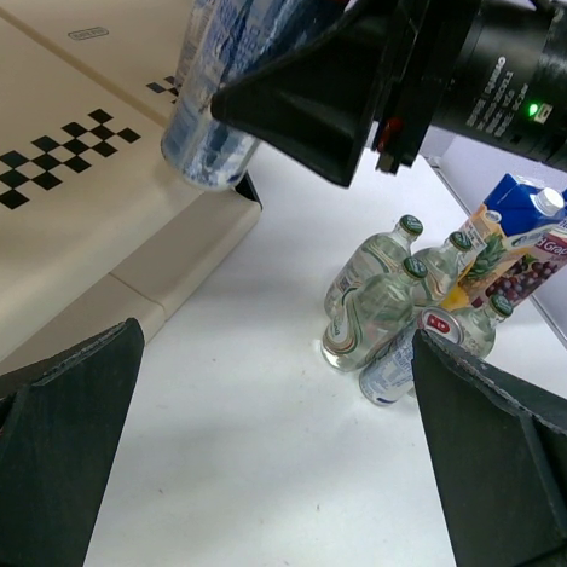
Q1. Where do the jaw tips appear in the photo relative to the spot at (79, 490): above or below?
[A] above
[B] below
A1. A

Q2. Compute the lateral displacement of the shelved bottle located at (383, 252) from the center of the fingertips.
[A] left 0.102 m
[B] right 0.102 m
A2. B

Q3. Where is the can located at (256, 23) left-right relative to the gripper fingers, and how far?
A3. Left 0.013 m

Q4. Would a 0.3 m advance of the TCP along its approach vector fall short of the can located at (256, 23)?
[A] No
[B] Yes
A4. A

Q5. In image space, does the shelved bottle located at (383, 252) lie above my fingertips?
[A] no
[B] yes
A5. B

